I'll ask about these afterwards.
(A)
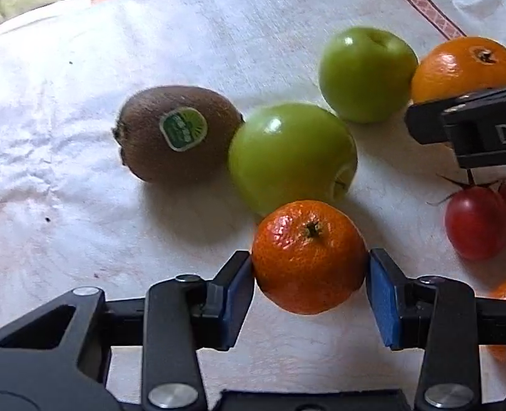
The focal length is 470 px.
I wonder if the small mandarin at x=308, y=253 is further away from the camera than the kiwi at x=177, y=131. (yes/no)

No

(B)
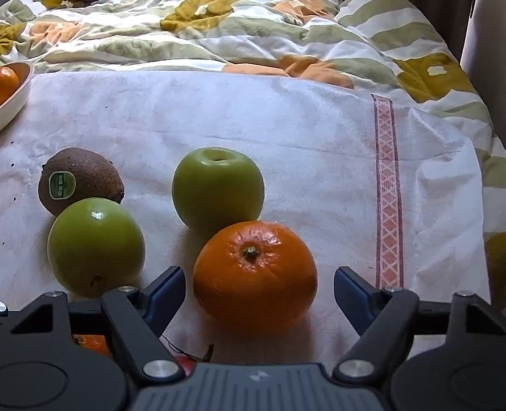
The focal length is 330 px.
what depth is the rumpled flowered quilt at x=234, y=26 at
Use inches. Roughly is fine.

31 in

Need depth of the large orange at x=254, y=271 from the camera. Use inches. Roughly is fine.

5 in

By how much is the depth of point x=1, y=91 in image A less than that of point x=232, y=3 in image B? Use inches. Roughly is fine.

22 in

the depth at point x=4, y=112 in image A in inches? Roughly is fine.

11 in

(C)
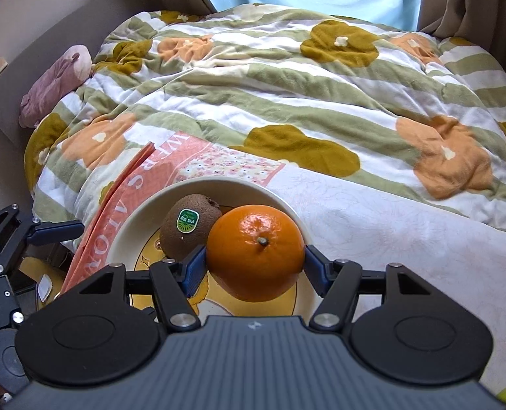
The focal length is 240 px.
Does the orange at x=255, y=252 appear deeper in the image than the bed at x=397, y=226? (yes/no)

No

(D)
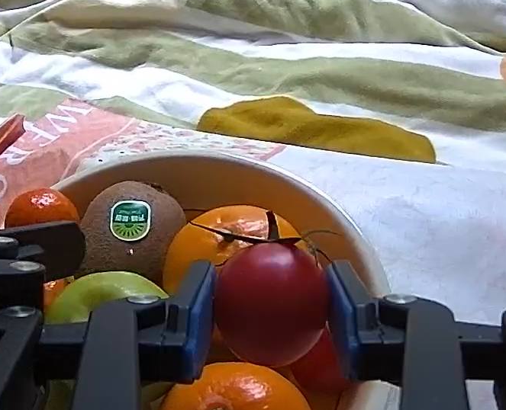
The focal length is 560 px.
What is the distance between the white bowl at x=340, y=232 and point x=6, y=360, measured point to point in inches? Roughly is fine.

7 in

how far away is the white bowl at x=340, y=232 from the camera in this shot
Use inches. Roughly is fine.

10 in

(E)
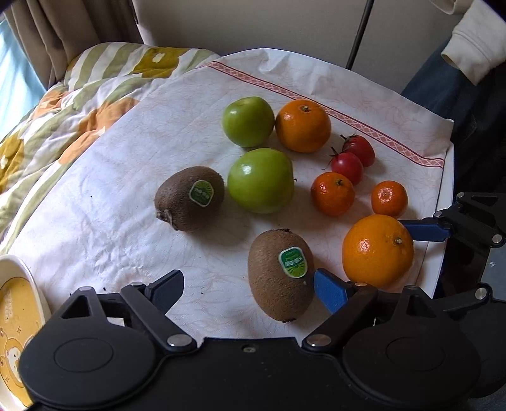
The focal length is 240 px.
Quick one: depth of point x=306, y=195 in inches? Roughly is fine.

9 in

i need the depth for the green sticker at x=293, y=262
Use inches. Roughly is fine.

5 in

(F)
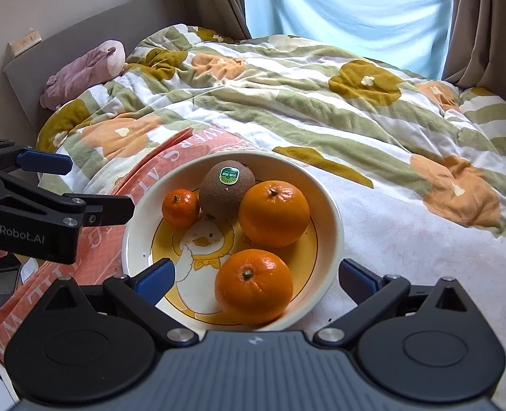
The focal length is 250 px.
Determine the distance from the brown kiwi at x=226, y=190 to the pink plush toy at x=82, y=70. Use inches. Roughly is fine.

39 in

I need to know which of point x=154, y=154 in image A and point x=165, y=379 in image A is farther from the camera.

Point x=154, y=154 in image A

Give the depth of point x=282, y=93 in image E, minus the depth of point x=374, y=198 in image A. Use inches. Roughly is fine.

3 in

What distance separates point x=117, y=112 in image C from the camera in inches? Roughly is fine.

28 in

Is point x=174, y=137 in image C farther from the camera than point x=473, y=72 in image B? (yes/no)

No

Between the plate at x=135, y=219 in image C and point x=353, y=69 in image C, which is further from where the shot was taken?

Point x=353, y=69 in image C

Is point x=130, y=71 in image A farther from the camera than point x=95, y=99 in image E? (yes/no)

No

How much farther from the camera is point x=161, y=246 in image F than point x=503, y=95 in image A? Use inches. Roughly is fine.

5 in

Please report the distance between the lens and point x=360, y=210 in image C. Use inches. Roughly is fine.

9 in

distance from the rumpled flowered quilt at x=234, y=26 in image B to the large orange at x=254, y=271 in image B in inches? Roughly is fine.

32 in

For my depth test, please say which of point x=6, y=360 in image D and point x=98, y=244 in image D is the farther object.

Point x=98, y=244 in image D

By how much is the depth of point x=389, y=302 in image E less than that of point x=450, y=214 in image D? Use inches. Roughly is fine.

8 in

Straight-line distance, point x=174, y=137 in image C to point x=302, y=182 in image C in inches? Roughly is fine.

8 in

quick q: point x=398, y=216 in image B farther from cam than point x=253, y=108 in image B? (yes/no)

No

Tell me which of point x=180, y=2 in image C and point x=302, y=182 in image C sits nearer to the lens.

Point x=302, y=182 in image C

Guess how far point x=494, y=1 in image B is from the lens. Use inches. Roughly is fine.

29 in

